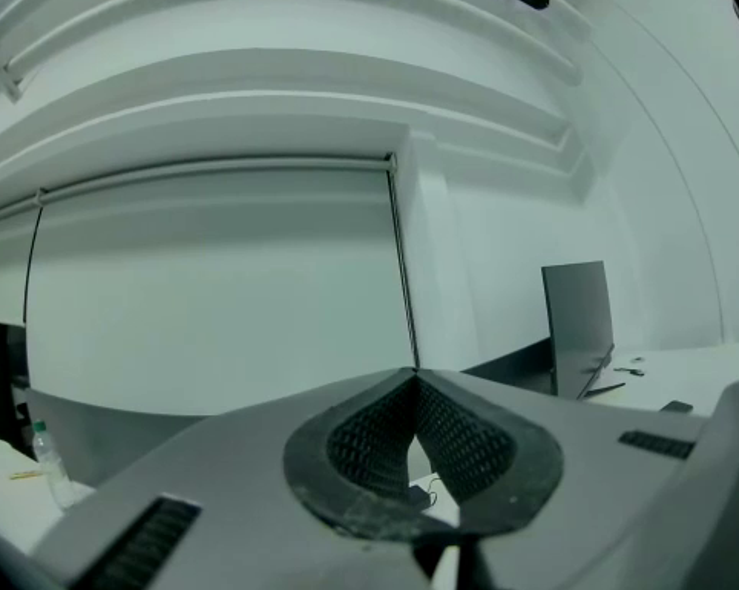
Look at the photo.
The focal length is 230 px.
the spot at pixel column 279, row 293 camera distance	73.1 centimeters
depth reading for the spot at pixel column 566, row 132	80.0 centimeters
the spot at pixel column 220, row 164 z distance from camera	68.9 centimeters
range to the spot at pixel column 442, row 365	65.0 centimeters
